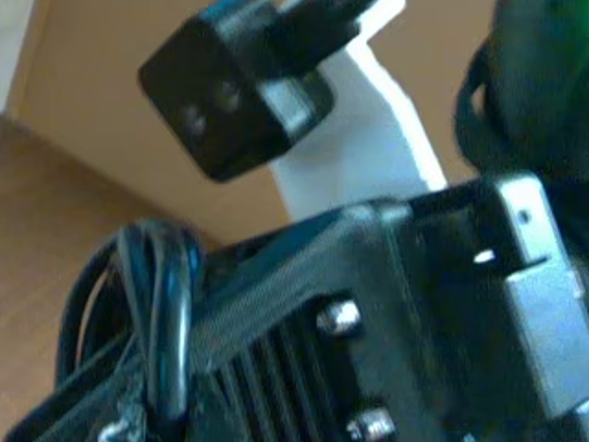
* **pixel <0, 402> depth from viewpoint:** 46.2 centimetres
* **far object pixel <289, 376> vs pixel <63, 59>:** Pixel <63, 59>
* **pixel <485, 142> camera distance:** 18.5 centimetres
